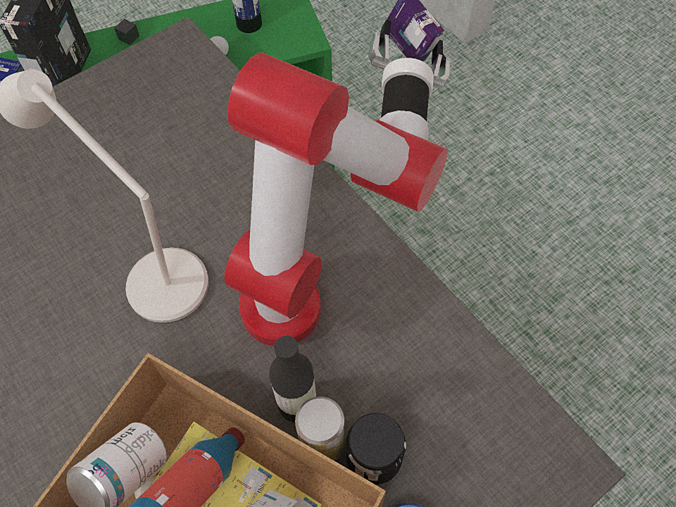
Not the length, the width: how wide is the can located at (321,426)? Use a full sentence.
In reality, the can located at (321,426) is 0.063 m wide.
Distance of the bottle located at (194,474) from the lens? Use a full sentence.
From the viewpoint of this photo, the bottle located at (194,474) is 0.885 m away.
